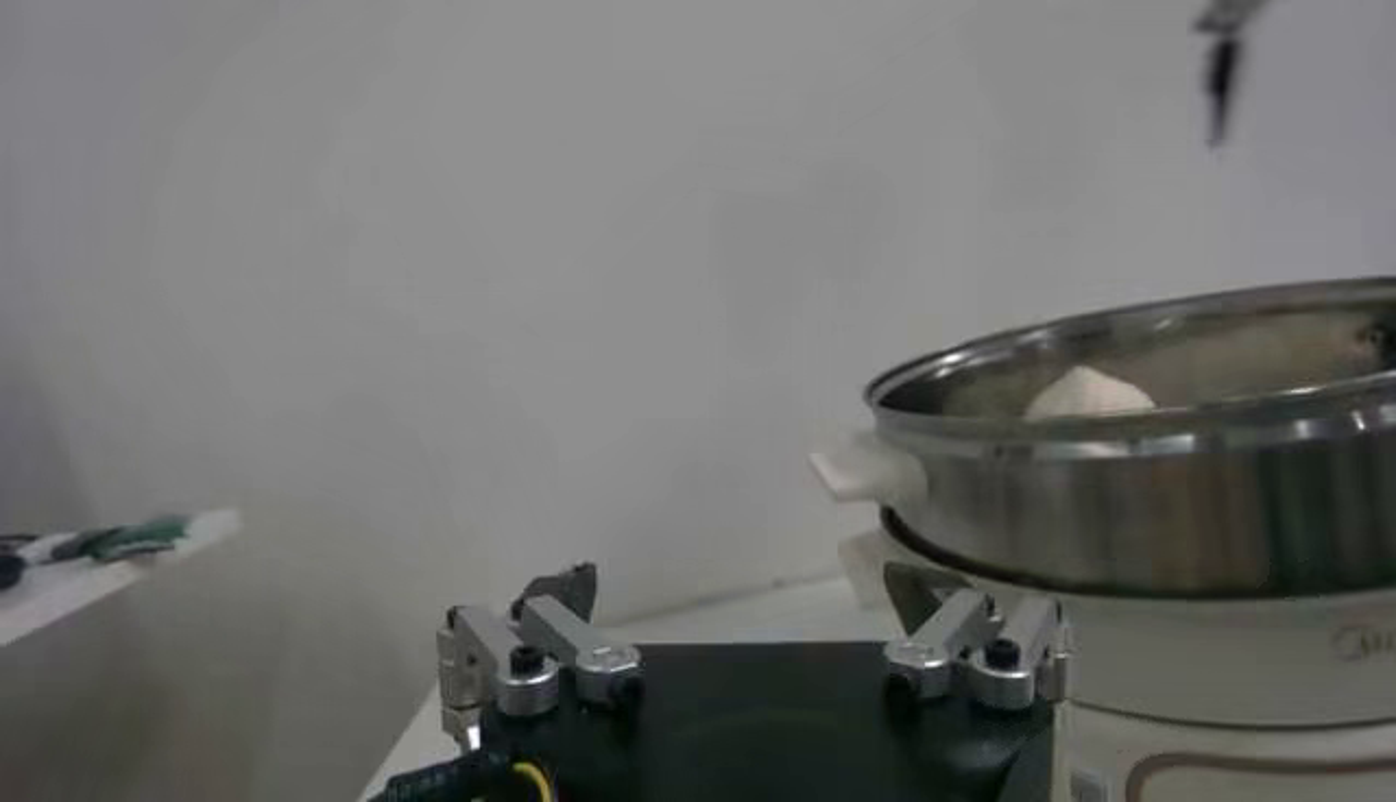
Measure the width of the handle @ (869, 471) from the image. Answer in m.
0.042 meters
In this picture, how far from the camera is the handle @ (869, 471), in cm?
35.0 centimeters
